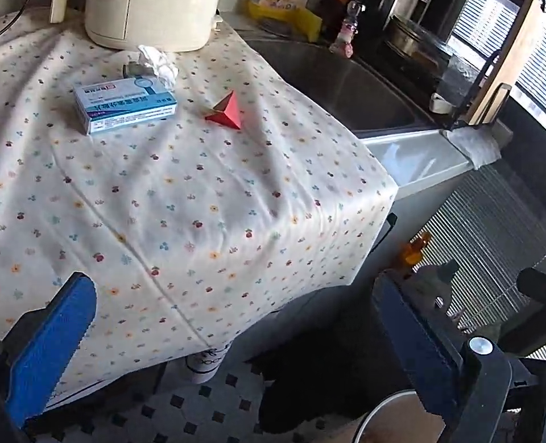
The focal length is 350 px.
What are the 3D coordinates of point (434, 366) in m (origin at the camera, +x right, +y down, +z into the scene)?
(0.041, 0.037, 0.076)

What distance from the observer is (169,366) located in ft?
2.138

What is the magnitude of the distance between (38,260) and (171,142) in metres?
0.187

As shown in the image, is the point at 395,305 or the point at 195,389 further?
the point at 195,389

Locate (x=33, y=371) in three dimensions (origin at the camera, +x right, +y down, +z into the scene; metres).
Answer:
(-0.056, 0.039, 0.065)

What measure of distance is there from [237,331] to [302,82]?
597mm

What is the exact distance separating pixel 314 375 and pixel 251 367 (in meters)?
0.237

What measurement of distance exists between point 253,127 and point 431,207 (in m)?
0.506

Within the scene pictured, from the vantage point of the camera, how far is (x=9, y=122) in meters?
0.273

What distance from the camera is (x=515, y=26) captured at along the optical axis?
44.5 cm

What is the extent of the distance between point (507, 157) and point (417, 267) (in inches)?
17.13

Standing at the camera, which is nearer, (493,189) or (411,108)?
(411,108)

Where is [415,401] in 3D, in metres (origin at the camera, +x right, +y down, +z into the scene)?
(0.255, 0.320, 0.520)

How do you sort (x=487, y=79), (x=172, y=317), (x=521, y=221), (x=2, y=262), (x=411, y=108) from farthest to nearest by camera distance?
(x=521, y=221) > (x=411, y=108) > (x=487, y=79) > (x=172, y=317) > (x=2, y=262)

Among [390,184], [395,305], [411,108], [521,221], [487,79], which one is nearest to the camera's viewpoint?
[395,305]

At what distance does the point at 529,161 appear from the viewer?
0.693m

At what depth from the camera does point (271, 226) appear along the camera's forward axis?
32.1 centimetres

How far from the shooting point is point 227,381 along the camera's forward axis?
3.579ft

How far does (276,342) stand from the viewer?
105.3 cm

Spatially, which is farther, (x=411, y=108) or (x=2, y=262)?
(x=411, y=108)

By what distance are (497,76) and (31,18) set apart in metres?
0.843

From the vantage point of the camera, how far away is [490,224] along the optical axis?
32.49 inches

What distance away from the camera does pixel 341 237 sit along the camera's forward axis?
414 millimetres
